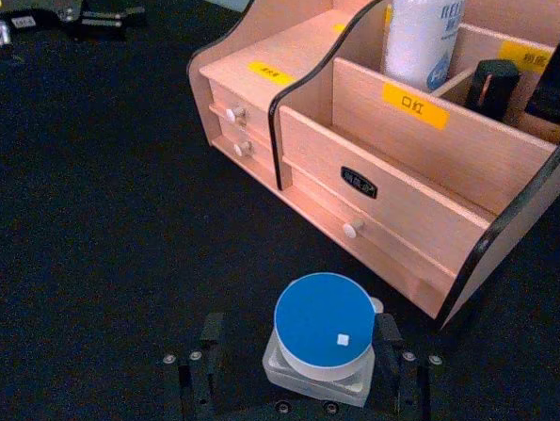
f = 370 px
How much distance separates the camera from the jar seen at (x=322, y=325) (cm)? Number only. 19.3
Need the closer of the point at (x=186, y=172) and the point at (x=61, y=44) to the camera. point at (x=186, y=172)
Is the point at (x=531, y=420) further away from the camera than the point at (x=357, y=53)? No
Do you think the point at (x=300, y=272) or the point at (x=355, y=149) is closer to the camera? point at (x=355, y=149)
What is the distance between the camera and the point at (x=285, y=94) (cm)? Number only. 26.6
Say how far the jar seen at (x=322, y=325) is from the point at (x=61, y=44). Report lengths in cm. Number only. 64.4
